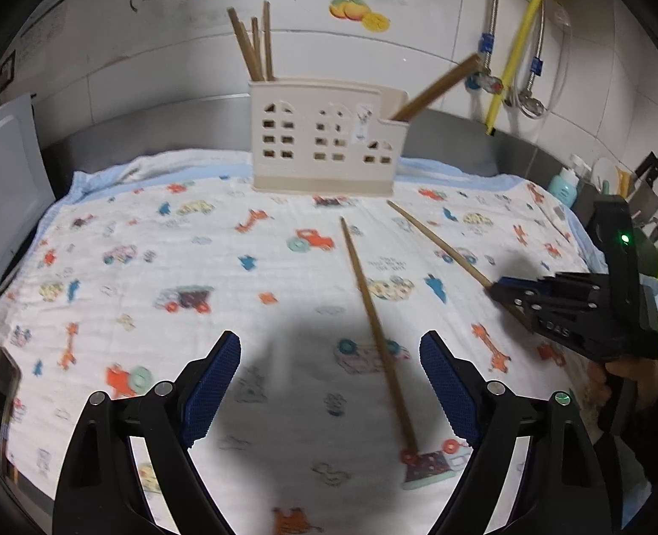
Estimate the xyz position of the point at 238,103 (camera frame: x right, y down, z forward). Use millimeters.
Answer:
(-137, -247, 321)

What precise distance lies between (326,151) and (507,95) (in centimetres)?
45.0

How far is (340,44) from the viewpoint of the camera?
29.9cm

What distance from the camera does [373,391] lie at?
161 millimetres

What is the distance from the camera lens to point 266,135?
27.2 cm

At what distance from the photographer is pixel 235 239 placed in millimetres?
254

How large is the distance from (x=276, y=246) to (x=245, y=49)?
0.212 m

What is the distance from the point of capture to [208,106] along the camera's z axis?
1.025 feet

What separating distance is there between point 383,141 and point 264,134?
142mm

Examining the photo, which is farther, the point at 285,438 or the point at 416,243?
the point at 416,243

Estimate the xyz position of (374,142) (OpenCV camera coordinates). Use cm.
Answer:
(5.4, -15.0, 28.7)

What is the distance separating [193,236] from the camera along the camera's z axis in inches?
9.86

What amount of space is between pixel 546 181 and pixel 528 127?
0.141 m

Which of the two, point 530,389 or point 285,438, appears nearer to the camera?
point 285,438

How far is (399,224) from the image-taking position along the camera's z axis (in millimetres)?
299

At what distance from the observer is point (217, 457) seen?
11.6 centimetres

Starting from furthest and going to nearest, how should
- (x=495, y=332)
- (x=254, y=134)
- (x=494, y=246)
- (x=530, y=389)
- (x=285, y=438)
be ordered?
(x=494, y=246) → (x=254, y=134) → (x=495, y=332) → (x=530, y=389) → (x=285, y=438)

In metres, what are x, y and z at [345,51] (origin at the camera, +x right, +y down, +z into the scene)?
(0.026, -0.342, 0.309)

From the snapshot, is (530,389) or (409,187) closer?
(530,389)

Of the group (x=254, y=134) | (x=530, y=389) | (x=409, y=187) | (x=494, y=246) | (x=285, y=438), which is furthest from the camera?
(x=409, y=187)

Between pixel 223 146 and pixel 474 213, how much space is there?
40.5cm

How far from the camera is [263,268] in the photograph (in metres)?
0.230

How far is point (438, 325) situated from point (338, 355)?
89 mm
